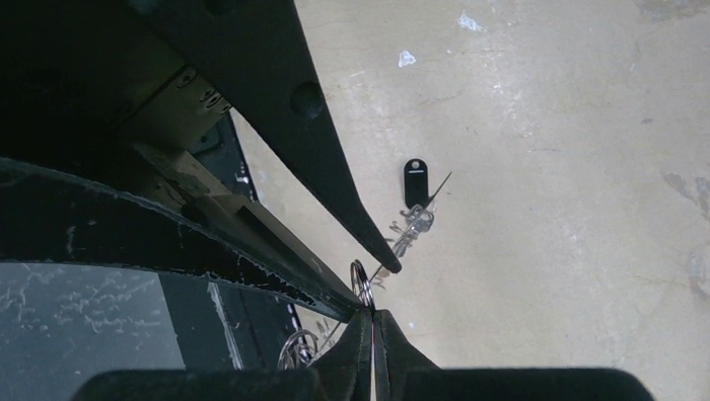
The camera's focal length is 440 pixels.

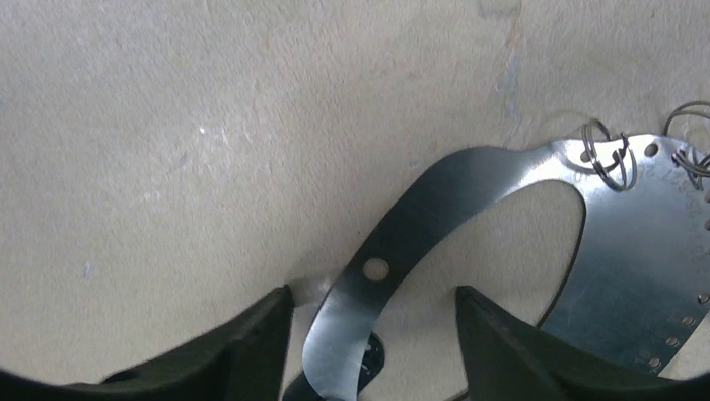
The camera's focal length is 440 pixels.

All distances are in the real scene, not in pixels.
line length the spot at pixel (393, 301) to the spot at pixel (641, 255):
3 inches
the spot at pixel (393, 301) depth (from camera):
6 inches
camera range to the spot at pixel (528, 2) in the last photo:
5 inches
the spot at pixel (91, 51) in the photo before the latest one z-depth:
3 inches
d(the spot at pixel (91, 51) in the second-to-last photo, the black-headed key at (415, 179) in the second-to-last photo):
14 inches
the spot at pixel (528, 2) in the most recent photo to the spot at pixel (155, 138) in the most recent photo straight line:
5 inches
